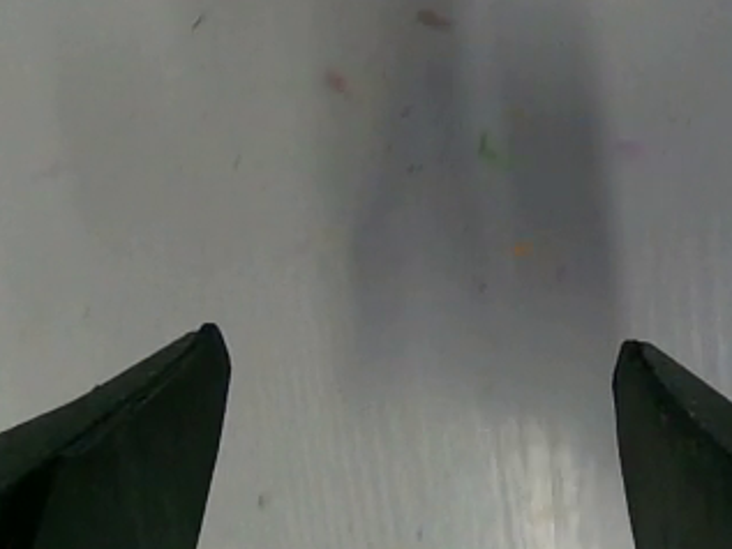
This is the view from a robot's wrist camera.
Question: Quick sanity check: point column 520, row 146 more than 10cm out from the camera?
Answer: Yes

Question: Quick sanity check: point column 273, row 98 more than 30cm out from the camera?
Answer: No

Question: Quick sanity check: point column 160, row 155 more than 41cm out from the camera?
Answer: No

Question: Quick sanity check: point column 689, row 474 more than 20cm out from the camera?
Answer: No

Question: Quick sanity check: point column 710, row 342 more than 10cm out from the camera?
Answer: Yes

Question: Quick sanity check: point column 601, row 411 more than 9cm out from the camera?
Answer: Yes

